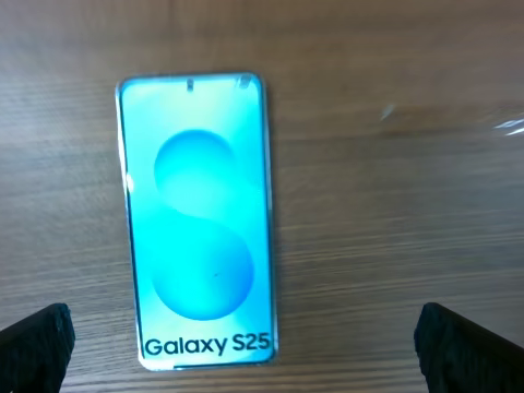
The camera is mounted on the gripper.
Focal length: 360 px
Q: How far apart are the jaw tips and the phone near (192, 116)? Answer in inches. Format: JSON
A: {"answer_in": 4.3}
